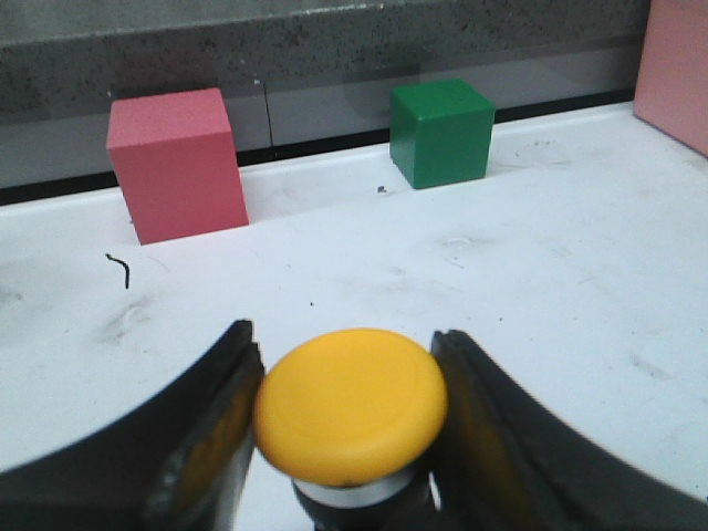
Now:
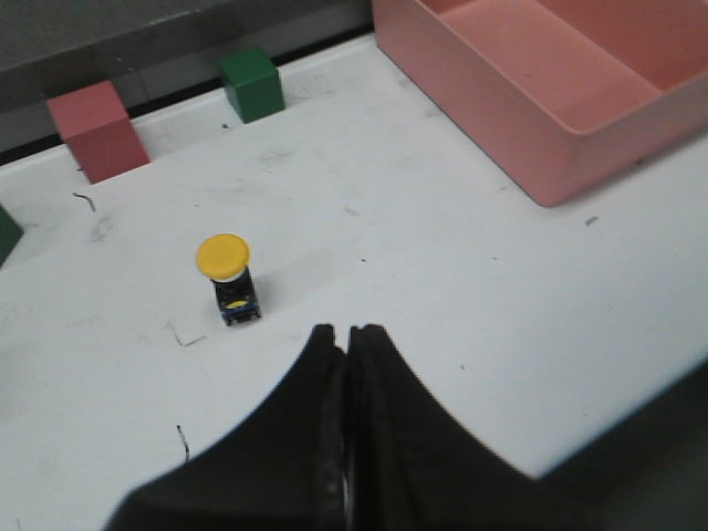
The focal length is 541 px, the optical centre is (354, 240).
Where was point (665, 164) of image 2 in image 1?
out of view
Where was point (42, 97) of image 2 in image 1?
[109, 99]
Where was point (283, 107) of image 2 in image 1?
[483, 175]
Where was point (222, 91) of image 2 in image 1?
[386, 146]
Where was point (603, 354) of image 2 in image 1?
out of view
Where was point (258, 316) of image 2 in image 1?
out of view
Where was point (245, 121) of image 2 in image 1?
[416, 186]
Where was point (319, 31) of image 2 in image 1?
[544, 84]
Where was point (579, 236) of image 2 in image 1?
out of view
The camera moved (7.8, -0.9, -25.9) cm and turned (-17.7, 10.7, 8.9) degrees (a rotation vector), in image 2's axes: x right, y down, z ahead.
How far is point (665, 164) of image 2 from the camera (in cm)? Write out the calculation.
Match in image 1: out of view, so can't triangulate
Depth: about 52.1 cm
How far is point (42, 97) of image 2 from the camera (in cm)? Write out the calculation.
Match in image 1: (109, 99)
Lens distortion: small
Corrected for the turn = (109, 99) rotated by (17.7, -10.7, -8.9) degrees = (-115, -72)
Parallax in y = -72 - 97 = -169 px
Pixels from centre = -72 - 240 = -312 px
Depth = (focal length * move down - pixels from centre * move ahead) / parallax = (541 * (-0.9) - (-312) * (-25.9)) / (-169) = (-486.9 - 8080.8) / (-169) = -8567.7 / (-169) = 50.7 cm
